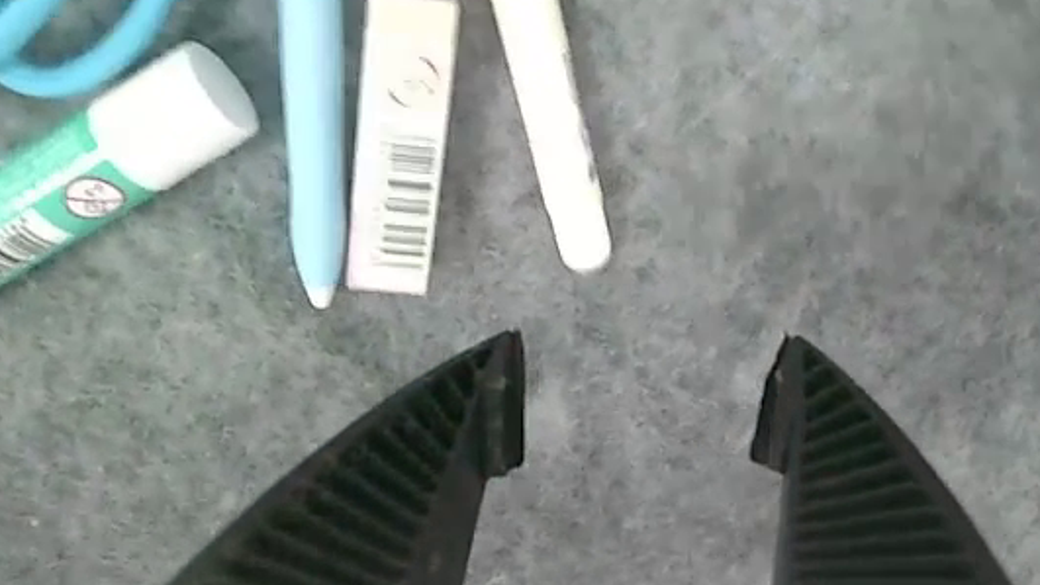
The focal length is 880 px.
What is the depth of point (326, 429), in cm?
20.2
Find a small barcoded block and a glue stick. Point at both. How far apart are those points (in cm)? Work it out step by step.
Small barcoded block: pixel (402, 135), depth ≈ 16.8 cm
Glue stick: pixel (79, 190), depth ≈ 16.0 cm
Offset across the image ≈ 5.7 cm
Depth offset = 16.8 - 16.0 = 0.8 cm
Straight-line distance = √(offset across the image² + depth offset²) = √(5.7² + 0.8²) = 5.8 cm
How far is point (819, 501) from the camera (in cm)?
9.6
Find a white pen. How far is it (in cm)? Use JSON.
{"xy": [521, 28], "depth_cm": 16.8}
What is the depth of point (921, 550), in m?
0.09
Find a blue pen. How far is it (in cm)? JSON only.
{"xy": [310, 44], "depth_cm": 16.6}
